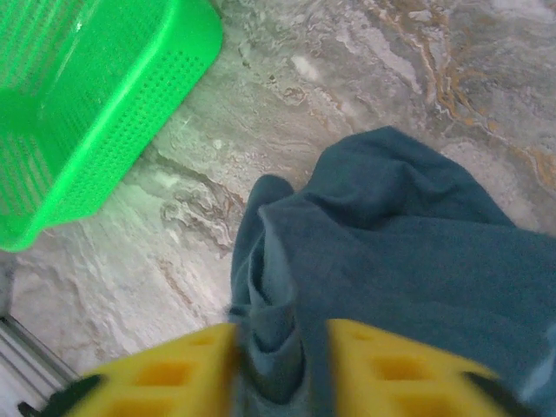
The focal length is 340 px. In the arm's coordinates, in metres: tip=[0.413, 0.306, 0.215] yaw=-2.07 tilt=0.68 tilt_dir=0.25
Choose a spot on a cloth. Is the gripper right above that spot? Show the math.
Cloth: pixel (393, 242)
Where the gripper would land: (383, 272)
Offset right in the picture ≈ 0.003 m
Offset up in the picture ≈ 0.017 m
Picture right, in the arm's axes = (cos(yaw), sin(yaw)) = (cos(-2.07), sin(-2.07)) = (-0.479, -0.878)
Picture up, in the arm's axes = (-sin(yaw), cos(yaw)) = (0.878, -0.479)
Move = offset right · picture right + offset up · picture up = 0.003 · (-0.479, -0.878) + 0.017 · (0.878, -0.479) = (0.013, -0.011) m
Target = tip + move = (0.413, 0.306) + (0.013, -0.011) = (0.426, 0.295) m
Distance to move = √(0.013² + (-0.011)²) = 0.017 m
Lined up (within 0.02 m)? 0.017 < 0.02, so yes
